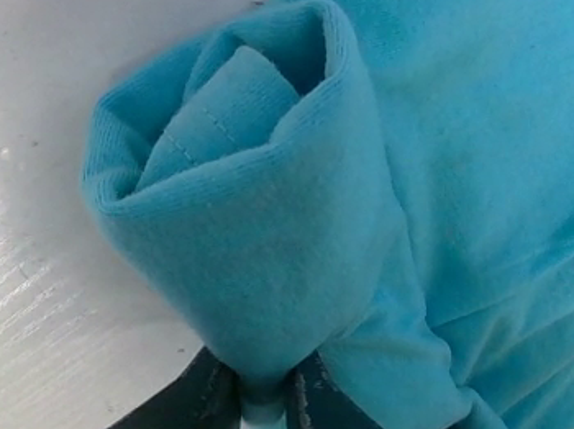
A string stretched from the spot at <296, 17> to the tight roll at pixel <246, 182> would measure 3.0 cm.
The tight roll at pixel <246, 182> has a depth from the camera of 10.9 cm.
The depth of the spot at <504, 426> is 20.5 cm.
